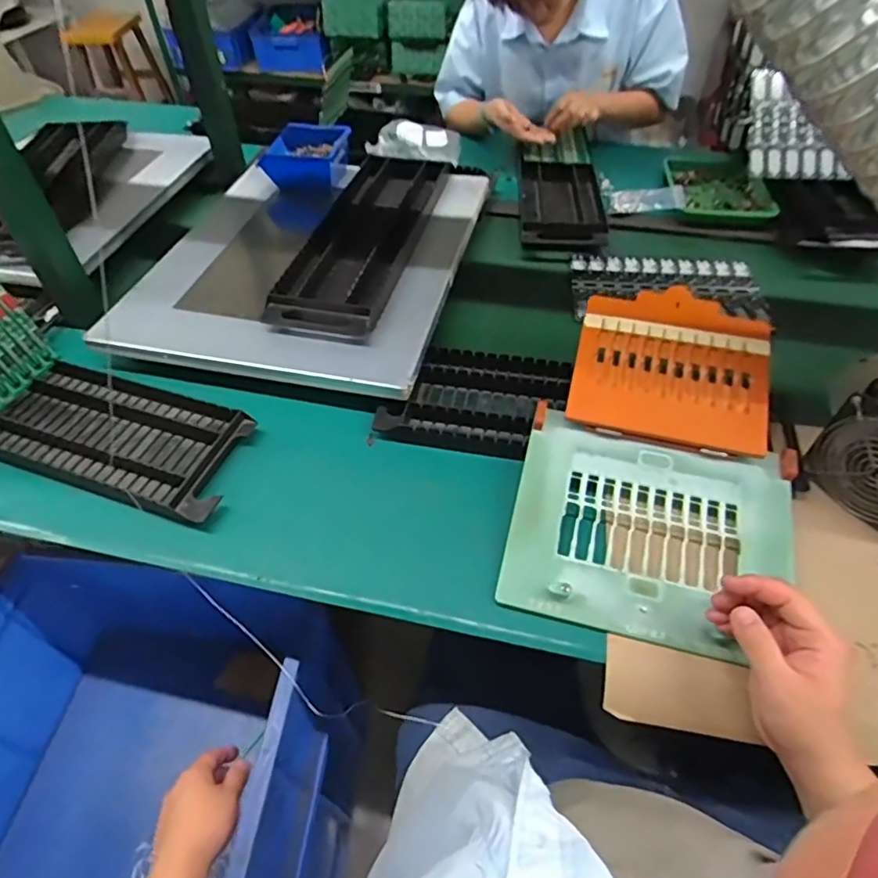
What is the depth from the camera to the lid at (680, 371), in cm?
62.2
